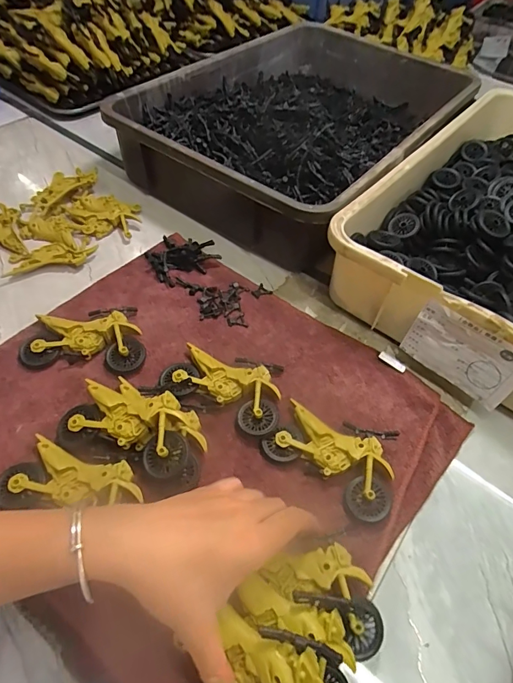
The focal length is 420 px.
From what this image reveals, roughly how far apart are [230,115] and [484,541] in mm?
548

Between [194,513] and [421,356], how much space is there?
274mm

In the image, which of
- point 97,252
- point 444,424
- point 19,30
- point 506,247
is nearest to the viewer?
point 444,424

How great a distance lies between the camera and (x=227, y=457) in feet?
1.201

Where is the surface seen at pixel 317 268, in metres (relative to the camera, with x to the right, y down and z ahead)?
(0.075, -0.090, 0.519)

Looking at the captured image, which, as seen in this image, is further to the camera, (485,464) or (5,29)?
(5,29)

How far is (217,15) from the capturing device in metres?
0.822

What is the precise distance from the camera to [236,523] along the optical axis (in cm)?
26.5

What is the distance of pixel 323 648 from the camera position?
0.786ft

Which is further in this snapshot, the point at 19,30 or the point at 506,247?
the point at 19,30

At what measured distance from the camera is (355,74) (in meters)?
0.768

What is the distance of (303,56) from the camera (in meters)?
0.789

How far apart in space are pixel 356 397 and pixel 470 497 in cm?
12.8

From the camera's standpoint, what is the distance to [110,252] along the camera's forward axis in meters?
0.520

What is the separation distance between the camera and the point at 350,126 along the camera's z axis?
0.656 meters

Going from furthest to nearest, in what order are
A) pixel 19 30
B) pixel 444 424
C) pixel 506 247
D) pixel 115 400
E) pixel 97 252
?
pixel 19 30 > pixel 97 252 > pixel 506 247 > pixel 444 424 > pixel 115 400

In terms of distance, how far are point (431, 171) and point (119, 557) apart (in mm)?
569

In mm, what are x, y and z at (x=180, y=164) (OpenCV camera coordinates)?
(-90, -210, 499)

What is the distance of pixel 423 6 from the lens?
2.573 feet

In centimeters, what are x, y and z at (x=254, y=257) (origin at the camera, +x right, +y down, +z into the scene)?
(-0.2, -10.6, 53.3)

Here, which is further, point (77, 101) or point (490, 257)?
point (77, 101)

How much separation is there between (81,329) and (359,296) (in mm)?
284

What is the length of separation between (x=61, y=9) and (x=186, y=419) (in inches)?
28.66
